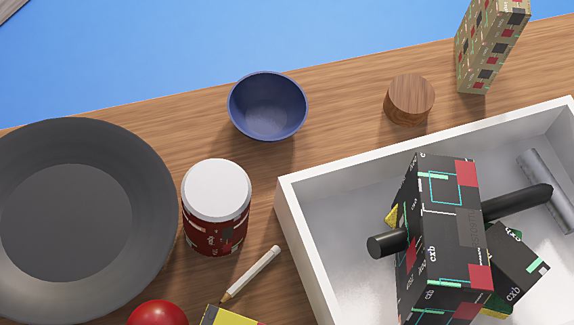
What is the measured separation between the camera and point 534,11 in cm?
217.7

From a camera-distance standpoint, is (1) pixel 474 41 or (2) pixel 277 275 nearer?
(2) pixel 277 275

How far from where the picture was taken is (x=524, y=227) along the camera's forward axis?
937 mm

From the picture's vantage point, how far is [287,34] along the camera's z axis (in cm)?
206.2

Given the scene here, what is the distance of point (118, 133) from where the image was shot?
0.927 metres

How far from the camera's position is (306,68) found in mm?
1019

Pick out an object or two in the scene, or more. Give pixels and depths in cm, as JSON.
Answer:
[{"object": "hammer", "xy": [500, 206], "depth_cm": 89.1}, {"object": "bowl", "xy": [267, 106], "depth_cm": 98.2}, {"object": "box", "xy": [512, 264], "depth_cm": 83.5}]

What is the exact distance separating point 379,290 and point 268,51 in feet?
4.070

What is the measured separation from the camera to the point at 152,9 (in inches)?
81.17

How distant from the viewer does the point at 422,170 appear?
0.819 m

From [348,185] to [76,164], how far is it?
12.77 inches

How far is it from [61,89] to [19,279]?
115.2 cm

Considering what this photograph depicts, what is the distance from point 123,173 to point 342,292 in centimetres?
29.2

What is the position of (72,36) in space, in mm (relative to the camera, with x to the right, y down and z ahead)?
(-553, -326, 1999)

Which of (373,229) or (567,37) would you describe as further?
(567,37)

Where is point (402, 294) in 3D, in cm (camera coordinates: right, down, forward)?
(12.2, 13.9, 81.6)

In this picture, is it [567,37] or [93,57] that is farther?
[93,57]

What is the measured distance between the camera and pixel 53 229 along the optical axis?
880mm
